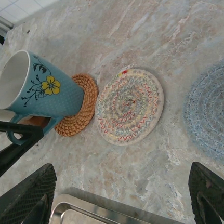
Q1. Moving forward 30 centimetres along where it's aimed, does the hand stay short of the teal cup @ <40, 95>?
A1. no

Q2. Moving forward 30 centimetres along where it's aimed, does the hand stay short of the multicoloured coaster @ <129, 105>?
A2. no

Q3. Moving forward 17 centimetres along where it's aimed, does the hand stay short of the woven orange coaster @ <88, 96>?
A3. yes

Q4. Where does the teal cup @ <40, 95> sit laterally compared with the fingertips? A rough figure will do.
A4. Roughly 10 centimetres to the left.

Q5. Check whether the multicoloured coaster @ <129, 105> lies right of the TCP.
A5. yes

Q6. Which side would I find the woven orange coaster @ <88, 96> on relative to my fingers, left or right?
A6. Left.

